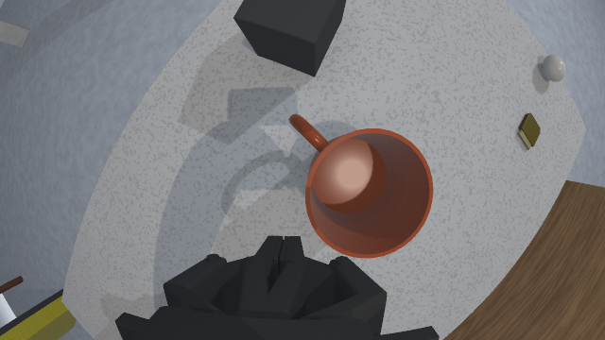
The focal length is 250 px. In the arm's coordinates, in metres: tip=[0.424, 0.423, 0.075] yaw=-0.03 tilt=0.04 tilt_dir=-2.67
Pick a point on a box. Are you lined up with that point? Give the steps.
Box: pixel (291, 29)
Spot straight below the gripper: (301, 194)
Offset right in the image ≈ -0.001 m
Offset up in the image ≈ 0.140 m
Image right, in the arm's axes = (cos(yaw), sin(yaw)) = (cos(-0.03), sin(-0.03)) = (1.000, -0.030)
Image up, in the arm's axes = (-sin(yaw), cos(yaw)) = (0.030, 1.000)
Move = offset right · image right + offset up · image up = -0.001 · (1.000, -0.030) + 0.140 · (0.030, 1.000) = (0.003, 0.140) m
New position = tip + move = (0.424, 0.423) + (0.003, 0.140) = (0.427, 0.563) m
Length of the move = √(0.003² + 0.140²) = 0.140 m
Lined up (within 0.02 m)? 0.140 ≥ 0.02, so no
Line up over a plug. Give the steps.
Plug: pixel (528, 130)
Spot straight below the gripper: (301, 194)
Offset right in the image ≈ 0.316 m
Offset up in the image ≈ 0.081 m
Image right, in the arm's axes = (cos(yaw), sin(yaw)) = (cos(-0.03), sin(-0.03)) = (1.000, -0.030)
Image up, in the arm's axes = (-sin(yaw), cos(yaw)) = (0.030, 1.000)
Move = offset right · image right + offset up · image up = 0.316 · (1.000, -0.030) + 0.081 · (0.030, 1.000) = (0.318, 0.072) m
New position = tip + move = (0.424, 0.423) + (0.318, 0.072) = (0.742, 0.495) m
Length of the move = √(0.318² + 0.072²) = 0.326 m
Lined up to begin with (within 0.02 m)? 0.326 ≥ 0.02, so no
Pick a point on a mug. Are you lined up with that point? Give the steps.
Mug: pixel (366, 190)
Spot straight below the gripper: (301, 194)
Offset right in the image ≈ 0.071 m
Offset up in the image ≈ 0.004 m
Image right, in the arm's axes = (cos(yaw), sin(yaw)) = (cos(-0.03), sin(-0.03)) = (1.000, -0.030)
Image up, in the arm's axes = (-sin(yaw), cos(yaw)) = (0.030, 1.000)
Move = offset right · image right + offset up · image up = 0.071 · (1.000, -0.030) + 0.004 · (0.030, 1.000) = (0.071, 0.002) m
New position = tip + move = (0.424, 0.423) + (0.071, 0.002) = (0.495, 0.425) m
Length of the move = √(0.071² + 0.002²) = 0.071 m
Lined up (within 0.02 m)? 0.071 ≥ 0.02, so no
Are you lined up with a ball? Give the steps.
Ball: pixel (554, 68)
Spot straight below the gripper: (301, 194)
Offset right in the image ≈ 0.372 m
Offset up in the image ≈ 0.176 m
Image right, in the arm's axes = (cos(yaw), sin(yaw)) = (cos(-0.03), sin(-0.03)) = (1.000, -0.030)
Image up, in the arm's axes = (-sin(yaw), cos(yaw)) = (0.030, 1.000)
Move = offset right · image right + offset up · image up = 0.372 · (1.000, -0.030) + 0.176 · (0.030, 1.000) = (0.377, 0.165) m
New position = tip + move = (0.424, 0.423) + (0.377, 0.165) = (0.801, 0.588) m
Length of the move = √(0.377² + 0.165²) = 0.412 m
Lined up (within 0.02 m)? 0.412 ≥ 0.02, so no
